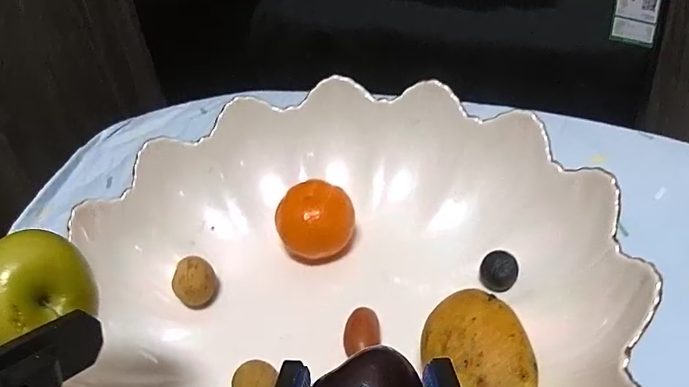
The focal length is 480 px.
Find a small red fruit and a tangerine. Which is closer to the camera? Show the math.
Small red fruit: pixel (361, 326), depth ~ 22.3 cm
Tangerine: pixel (315, 221), depth ~ 25.4 cm
Comparison: 22.3 < 25.4
Answer: small red fruit
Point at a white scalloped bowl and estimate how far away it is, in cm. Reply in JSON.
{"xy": [171, 194], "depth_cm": 27.1}
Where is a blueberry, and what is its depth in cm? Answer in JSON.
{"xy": [498, 271], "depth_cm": 24.1}
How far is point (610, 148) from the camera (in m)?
0.33
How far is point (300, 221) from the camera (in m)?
0.26
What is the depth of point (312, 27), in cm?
46.7
